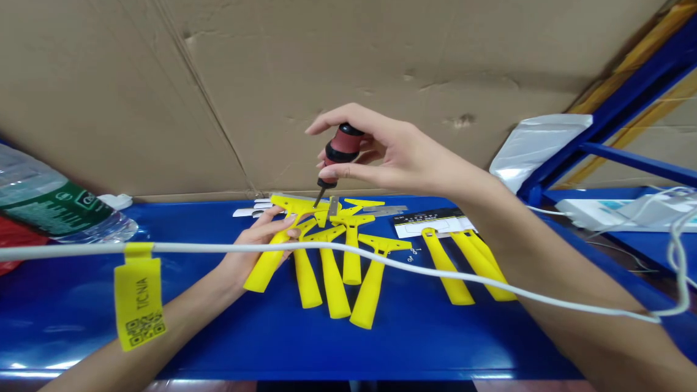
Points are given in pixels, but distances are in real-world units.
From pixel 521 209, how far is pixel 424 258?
21.8 centimetres

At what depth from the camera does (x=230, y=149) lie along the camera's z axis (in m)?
0.373

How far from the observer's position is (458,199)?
0.188 m

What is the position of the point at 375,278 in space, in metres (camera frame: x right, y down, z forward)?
(0.041, 0.168, 0.306)

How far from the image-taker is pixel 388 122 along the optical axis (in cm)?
15.9

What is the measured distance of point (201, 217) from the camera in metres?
0.413

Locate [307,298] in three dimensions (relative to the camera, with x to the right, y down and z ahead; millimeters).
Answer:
(-60, 193, 272)

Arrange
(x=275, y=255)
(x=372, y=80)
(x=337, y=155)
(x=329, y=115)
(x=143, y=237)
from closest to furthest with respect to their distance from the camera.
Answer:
(x=329, y=115) < (x=337, y=155) < (x=275, y=255) < (x=372, y=80) < (x=143, y=237)

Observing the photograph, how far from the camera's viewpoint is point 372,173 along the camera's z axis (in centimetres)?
18.4

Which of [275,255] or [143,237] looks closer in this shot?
[275,255]

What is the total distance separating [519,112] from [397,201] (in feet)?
0.994

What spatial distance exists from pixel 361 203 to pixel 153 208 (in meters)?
0.570

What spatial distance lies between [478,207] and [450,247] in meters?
0.237

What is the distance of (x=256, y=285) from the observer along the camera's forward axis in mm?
236

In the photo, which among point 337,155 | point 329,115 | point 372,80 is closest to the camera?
point 329,115

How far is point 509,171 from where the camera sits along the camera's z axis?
480 millimetres

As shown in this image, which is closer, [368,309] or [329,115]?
[329,115]

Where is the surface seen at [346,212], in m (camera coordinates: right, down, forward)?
(-0.007, 0.051, 0.454)

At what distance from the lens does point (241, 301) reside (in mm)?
253

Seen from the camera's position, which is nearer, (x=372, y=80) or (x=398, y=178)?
(x=398, y=178)

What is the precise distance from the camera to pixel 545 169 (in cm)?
48.5

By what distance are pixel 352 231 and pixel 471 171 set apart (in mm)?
264

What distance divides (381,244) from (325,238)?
0.106m
